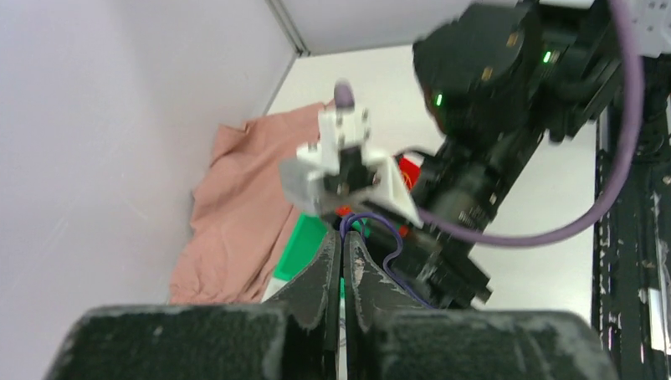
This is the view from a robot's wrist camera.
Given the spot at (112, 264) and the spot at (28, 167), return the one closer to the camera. spot at (28, 167)
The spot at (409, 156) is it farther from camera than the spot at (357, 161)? yes
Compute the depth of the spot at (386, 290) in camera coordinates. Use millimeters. 87
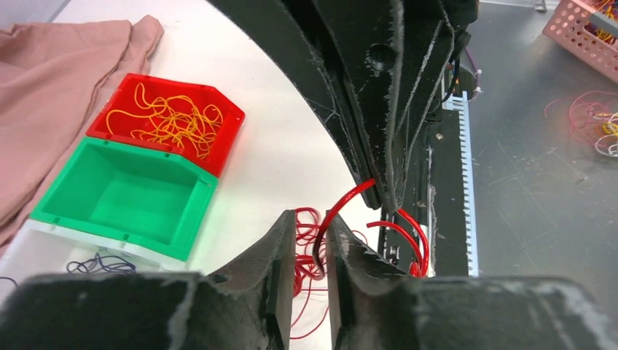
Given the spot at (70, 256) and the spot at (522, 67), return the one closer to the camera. spot at (70, 256)
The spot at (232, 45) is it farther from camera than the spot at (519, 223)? yes
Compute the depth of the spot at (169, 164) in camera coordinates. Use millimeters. 418
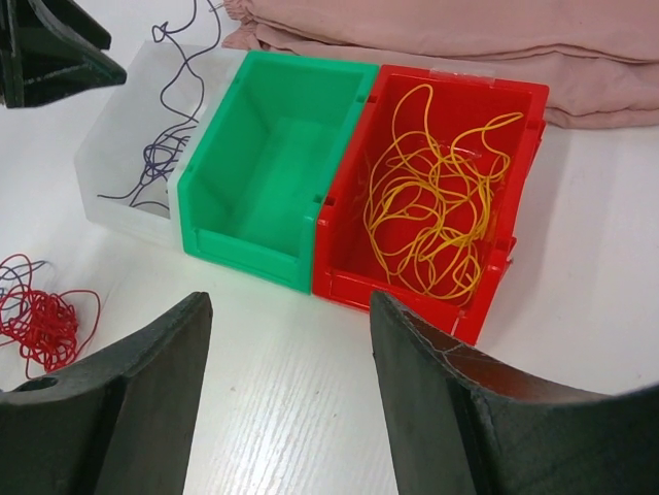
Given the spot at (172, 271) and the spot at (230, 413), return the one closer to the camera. spot at (230, 413)
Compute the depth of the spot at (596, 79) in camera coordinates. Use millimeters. 375
